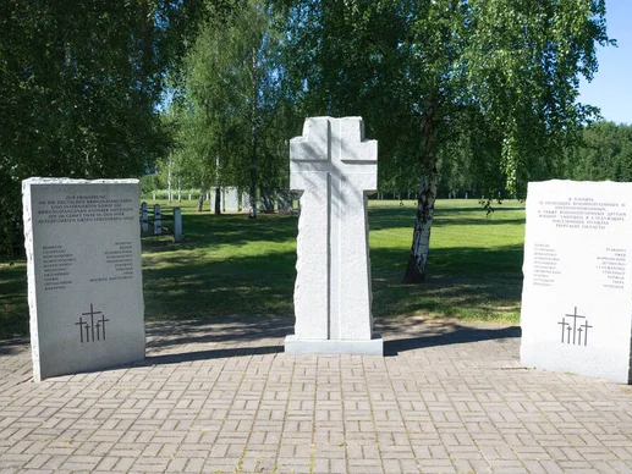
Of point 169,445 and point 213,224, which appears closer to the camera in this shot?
point 169,445

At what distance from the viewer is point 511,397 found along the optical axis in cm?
590

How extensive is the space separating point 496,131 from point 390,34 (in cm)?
292

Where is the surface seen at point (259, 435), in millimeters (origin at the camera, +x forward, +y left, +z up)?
(4962, 475, -1680)

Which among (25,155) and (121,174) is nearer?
(25,155)

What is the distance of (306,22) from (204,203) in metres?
54.8

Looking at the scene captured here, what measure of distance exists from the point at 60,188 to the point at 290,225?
23.8 meters

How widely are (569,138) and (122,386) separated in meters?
9.58

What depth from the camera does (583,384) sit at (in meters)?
6.34

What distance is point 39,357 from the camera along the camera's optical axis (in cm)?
646

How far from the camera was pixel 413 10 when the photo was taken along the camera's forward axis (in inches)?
447

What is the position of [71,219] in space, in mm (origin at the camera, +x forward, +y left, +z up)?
(6656, 2757, 200)

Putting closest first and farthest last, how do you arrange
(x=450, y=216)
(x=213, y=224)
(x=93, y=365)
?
1. (x=93, y=365)
2. (x=213, y=224)
3. (x=450, y=216)

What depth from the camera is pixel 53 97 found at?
8.65 meters

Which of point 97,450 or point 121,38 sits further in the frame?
point 121,38

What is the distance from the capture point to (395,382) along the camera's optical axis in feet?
20.7

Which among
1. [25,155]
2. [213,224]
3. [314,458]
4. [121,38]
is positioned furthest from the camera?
[213,224]

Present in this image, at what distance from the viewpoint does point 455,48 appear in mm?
10683

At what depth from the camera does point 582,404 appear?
572 cm

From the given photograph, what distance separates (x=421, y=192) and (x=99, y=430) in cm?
912

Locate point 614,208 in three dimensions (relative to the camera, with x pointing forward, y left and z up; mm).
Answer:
(6361, -3269, 315)

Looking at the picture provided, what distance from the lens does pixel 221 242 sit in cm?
2183

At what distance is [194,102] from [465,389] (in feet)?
97.0
